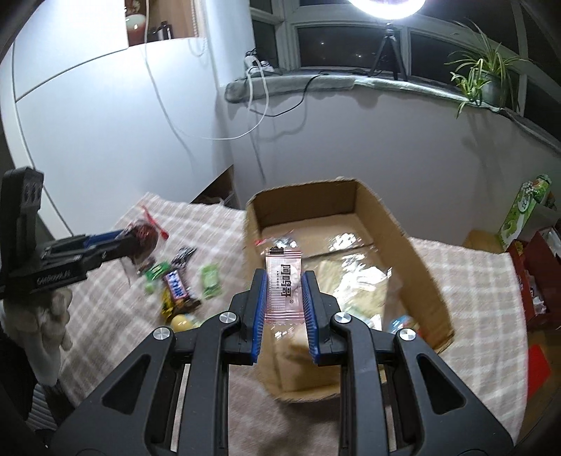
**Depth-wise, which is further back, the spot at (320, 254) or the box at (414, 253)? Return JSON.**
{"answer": "spot at (320, 254)"}

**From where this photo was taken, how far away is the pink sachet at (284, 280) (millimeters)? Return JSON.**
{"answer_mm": 121}

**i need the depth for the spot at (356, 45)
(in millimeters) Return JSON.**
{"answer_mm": 902}

